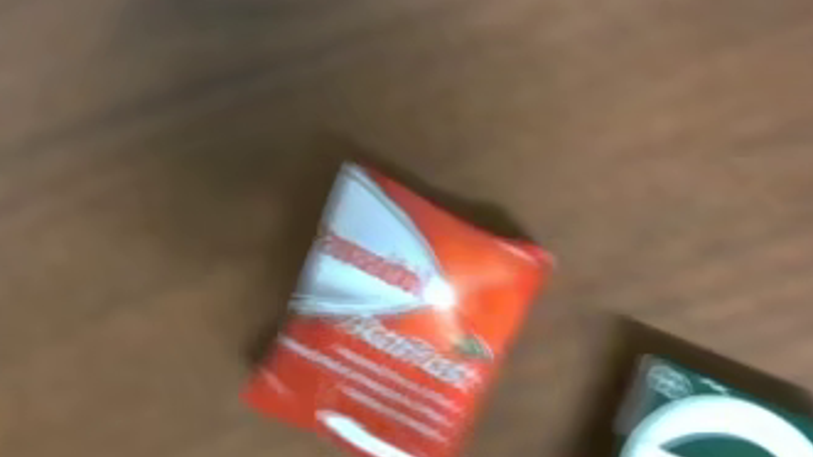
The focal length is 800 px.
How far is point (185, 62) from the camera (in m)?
0.32
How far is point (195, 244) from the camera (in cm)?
31.0
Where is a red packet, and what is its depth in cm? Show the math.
Location: (418, 286)
Endpoints: (338, 441), (446, 215)
Span in pixels = sqrt((446 - 338)**2 + (441 - 215)**2) = 250 px
Physical span ~ 7.9 cm
Depth = focal length * physical span / span in pixels = 800 * 7.9 / 250 = 25.3 cm
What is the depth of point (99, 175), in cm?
32.3
